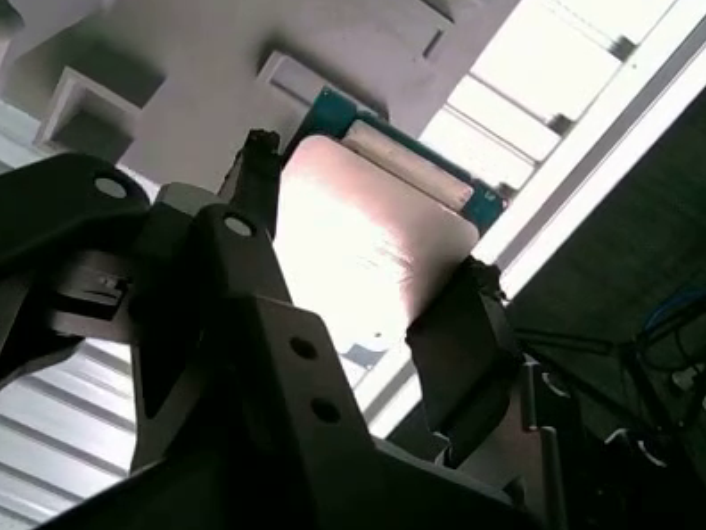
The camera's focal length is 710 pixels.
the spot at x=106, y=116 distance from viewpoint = 31 cm
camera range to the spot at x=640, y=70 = 31 cm
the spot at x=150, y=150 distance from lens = 32 cm
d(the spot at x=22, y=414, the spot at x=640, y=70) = 38 cm
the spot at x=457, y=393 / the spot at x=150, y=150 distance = 23 cm
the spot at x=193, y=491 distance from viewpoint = 7 cm
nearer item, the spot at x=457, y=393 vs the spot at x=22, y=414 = the spot at x=457, y=393
